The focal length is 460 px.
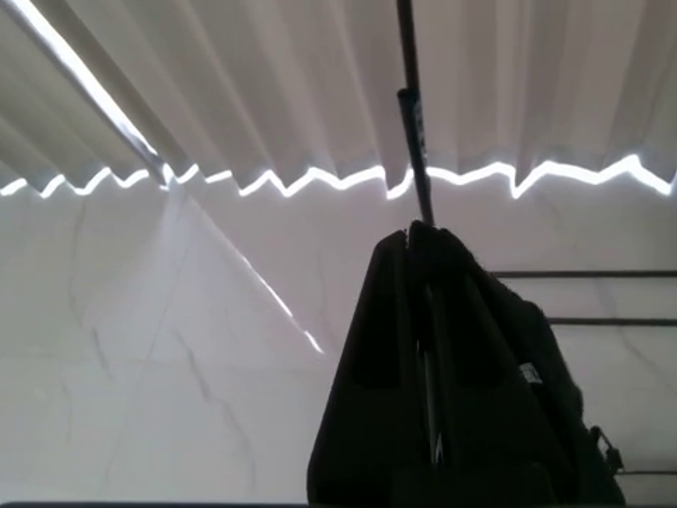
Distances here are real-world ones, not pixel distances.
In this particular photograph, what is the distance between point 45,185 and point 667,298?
7.127 feet

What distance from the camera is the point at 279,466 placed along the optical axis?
114.4 cm

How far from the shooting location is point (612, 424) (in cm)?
102.8

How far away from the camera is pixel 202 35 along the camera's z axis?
1229 mm

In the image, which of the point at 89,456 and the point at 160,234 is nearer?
the point at 89,456

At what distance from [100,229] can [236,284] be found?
2.036 ft

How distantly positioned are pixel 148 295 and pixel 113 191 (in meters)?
0.519

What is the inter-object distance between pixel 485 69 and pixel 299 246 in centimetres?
74.7

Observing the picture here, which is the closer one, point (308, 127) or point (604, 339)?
point (604, 339)

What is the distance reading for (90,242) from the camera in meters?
1.693

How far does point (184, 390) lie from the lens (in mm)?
1313

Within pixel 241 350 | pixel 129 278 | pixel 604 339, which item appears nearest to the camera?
pixel 604 339

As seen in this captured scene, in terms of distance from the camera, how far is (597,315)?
116.3 centimetres

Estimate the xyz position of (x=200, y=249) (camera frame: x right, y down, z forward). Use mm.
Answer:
(-455, -15, 1565)

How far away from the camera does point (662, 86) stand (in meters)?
1.133

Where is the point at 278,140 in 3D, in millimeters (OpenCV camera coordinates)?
(-193, -367, 1512)

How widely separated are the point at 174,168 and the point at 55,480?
1.032m

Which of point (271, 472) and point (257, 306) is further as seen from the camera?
point (257, 306)

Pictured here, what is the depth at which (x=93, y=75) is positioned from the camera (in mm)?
1394

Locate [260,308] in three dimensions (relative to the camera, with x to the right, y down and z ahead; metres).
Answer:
(-0.233, 0.164, 1.398)

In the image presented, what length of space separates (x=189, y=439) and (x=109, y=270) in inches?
27.12

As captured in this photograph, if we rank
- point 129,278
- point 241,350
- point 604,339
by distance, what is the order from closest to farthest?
1. point 604,339
2. point 241,350
3. point 129,278

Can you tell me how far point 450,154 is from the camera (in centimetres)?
145.7
